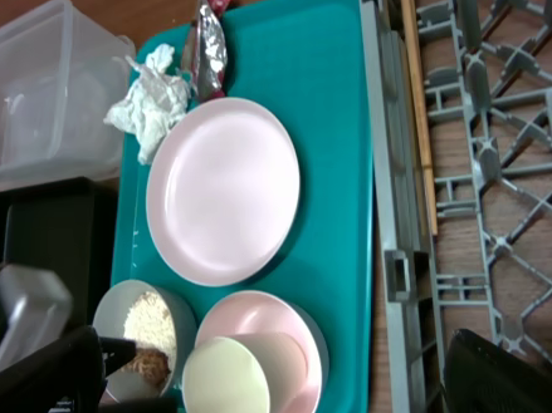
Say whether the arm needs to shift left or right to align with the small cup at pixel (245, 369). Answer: left
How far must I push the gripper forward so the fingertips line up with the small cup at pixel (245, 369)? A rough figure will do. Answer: about 13cm
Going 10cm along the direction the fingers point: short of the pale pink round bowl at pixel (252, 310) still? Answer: yep
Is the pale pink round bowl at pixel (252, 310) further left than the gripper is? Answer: yep
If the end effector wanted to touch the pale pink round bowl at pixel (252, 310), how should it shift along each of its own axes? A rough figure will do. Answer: 2cm left / 16cm down / 21cm forward
